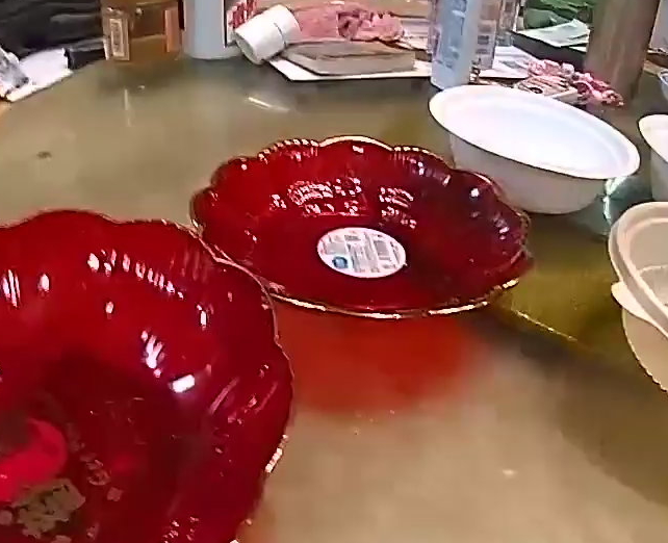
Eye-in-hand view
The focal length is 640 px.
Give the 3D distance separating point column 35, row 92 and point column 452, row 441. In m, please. Roughly 0.524 metres.
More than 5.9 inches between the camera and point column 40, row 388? Yes.
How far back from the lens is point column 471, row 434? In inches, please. Roughly 11.0 inches.
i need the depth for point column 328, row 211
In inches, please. Roughly 13.9 inches.
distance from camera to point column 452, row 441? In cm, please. Roughly 27.7 centimetres.
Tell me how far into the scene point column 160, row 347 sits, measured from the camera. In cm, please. Roughly 24.1 centimetres.
